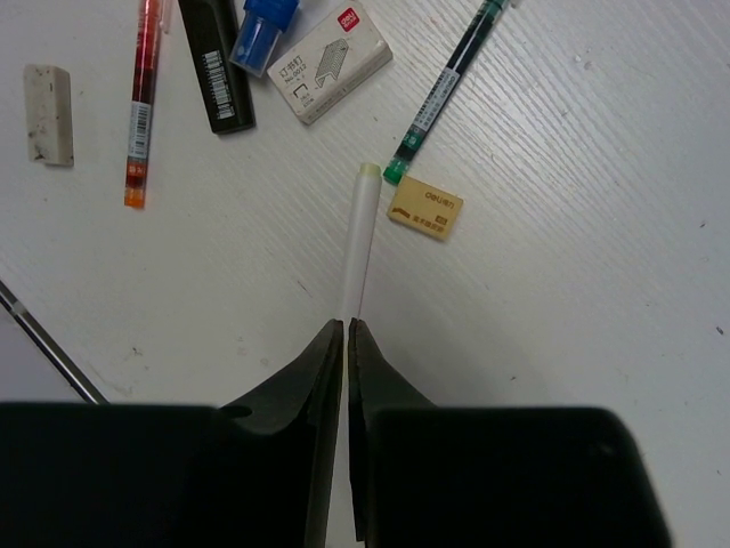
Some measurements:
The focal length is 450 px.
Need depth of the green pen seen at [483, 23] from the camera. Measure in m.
0.203 m
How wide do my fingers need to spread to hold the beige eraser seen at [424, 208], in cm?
2.1 cm
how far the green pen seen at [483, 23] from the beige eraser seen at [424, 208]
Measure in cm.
8.7 cm
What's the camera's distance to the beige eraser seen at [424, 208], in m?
0.219 m
